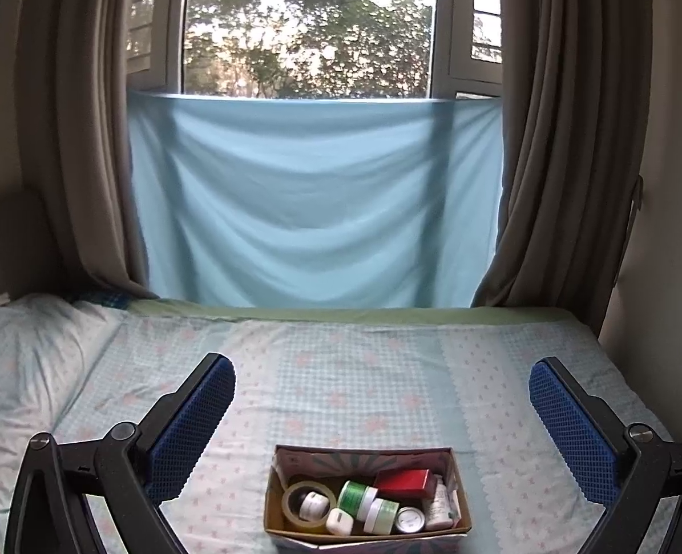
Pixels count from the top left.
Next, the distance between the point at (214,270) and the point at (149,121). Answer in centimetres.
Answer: It comes to 60 cm.
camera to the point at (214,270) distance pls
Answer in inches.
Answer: The camera is 50 in from the point at (214,270).
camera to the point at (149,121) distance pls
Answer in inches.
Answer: The depth is 39 in.
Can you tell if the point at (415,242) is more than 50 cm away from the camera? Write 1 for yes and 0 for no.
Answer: 1
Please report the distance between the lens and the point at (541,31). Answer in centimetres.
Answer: Roughly 63 cm from the viewpoint.
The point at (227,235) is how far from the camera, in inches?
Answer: Approximately 47 in.
